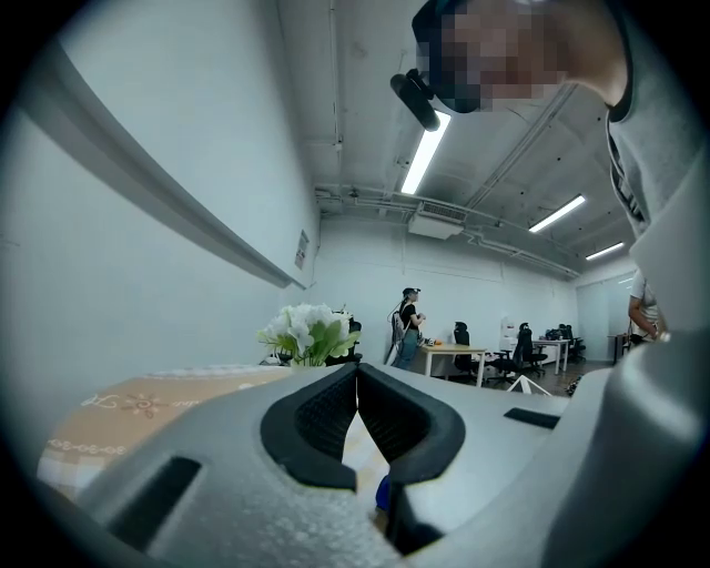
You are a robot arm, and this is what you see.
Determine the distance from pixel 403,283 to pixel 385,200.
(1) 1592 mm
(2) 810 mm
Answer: (1)
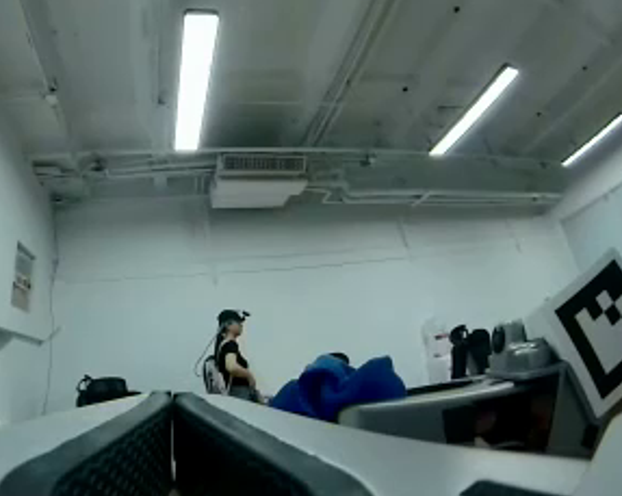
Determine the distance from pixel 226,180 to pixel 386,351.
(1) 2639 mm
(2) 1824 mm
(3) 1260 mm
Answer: (1)
